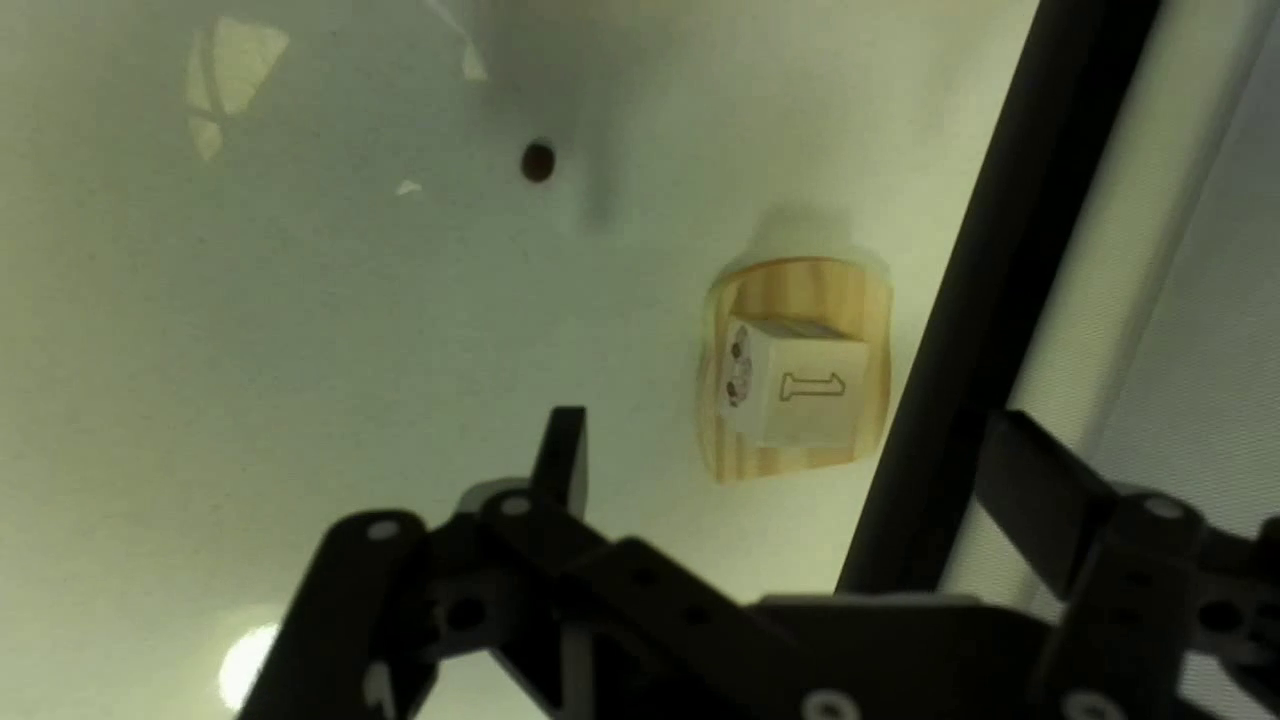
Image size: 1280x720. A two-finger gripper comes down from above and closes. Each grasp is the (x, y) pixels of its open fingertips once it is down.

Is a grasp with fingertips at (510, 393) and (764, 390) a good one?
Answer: No

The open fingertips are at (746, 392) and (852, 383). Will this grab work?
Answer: No

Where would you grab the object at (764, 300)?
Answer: [[686, 374], [908, 377]]

